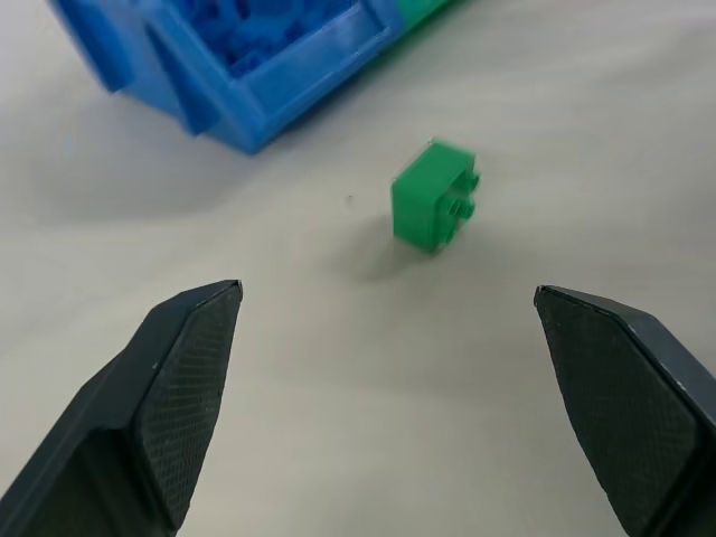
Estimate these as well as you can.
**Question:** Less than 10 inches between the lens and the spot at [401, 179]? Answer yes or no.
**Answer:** yes

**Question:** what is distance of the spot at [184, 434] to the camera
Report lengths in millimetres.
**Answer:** ~68 millimetres

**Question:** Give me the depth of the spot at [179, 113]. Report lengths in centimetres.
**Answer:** ~23.3 centimetres

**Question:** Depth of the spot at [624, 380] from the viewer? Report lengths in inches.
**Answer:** ~2.7 inches

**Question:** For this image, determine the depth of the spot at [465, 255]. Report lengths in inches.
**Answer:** ~7.1 inches

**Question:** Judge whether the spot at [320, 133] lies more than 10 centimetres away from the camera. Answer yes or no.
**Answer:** yes

